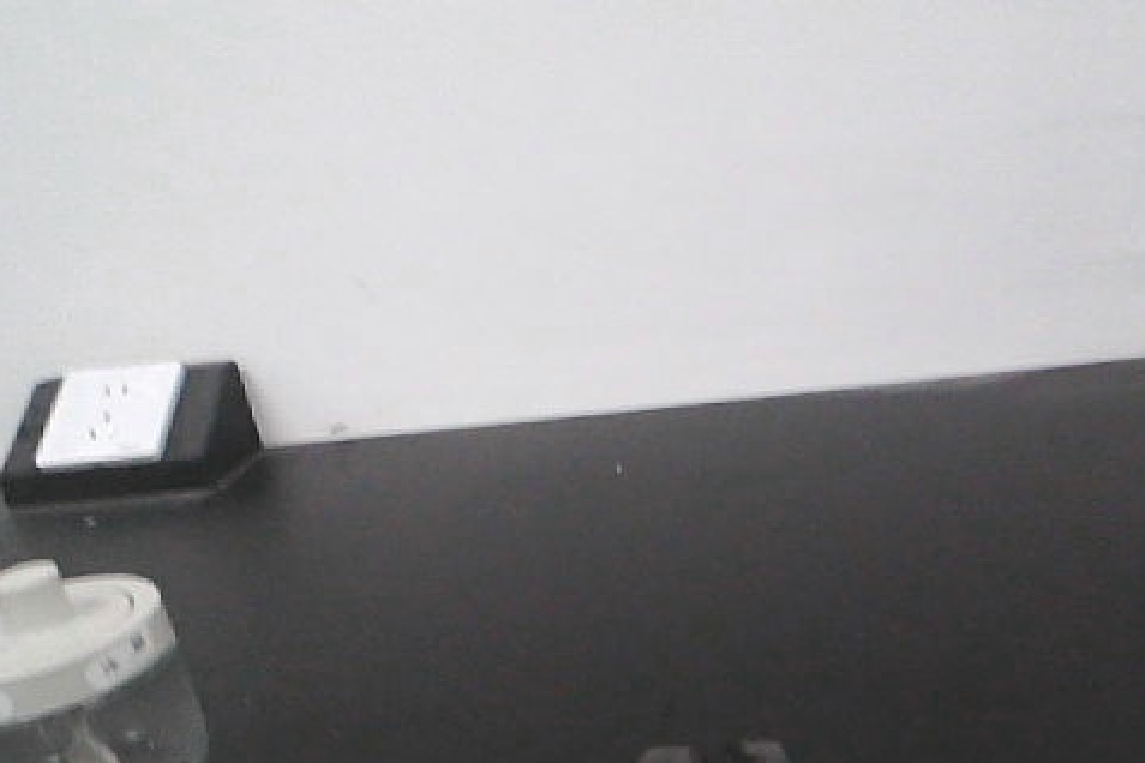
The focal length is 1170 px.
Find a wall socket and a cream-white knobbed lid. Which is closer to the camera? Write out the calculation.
Wall socket: at (114, 413), depth ≈ 82.5 cm
Cream-white knobbed lid: at (61, 641), depth ≈ 41.1 cm
Depths: 41.1 < 82.5
Closer to the camera: cream-white knobbed lid
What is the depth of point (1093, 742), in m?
0.424
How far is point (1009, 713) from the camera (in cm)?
44.6
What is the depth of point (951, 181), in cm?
80.0
